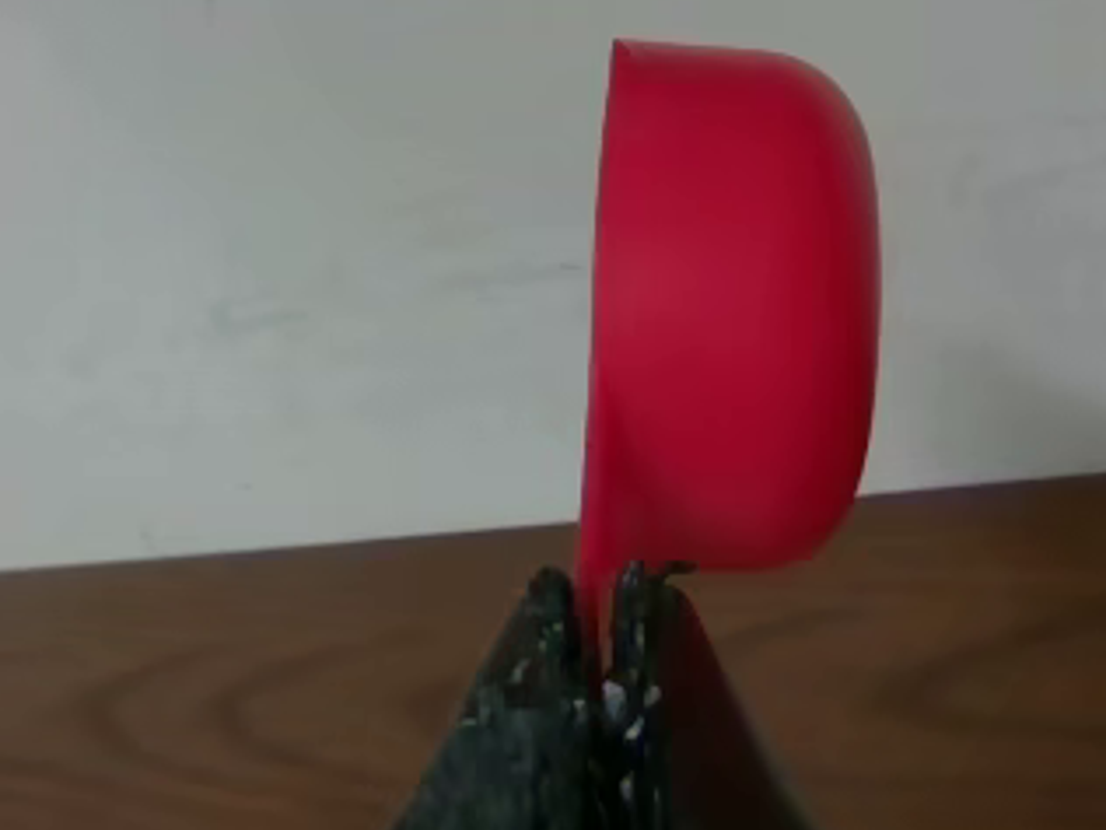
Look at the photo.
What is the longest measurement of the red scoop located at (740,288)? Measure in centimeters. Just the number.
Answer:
4.7
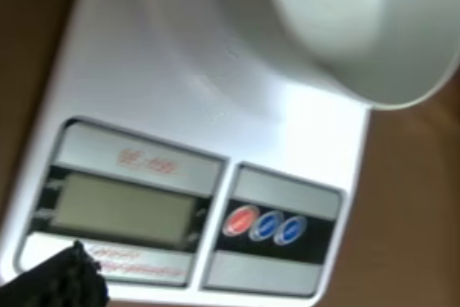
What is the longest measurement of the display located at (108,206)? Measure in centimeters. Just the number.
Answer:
5.0
